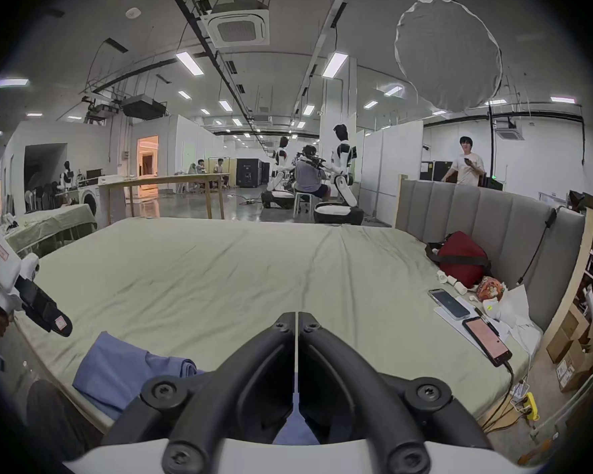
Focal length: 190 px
Distance of the red bag located at (461,258) from the lens?
0.50 m

Is point (363,149) farther from the camera than point (172,169)?
nope

Depth estimate for point (279,149), please.
3.60 m

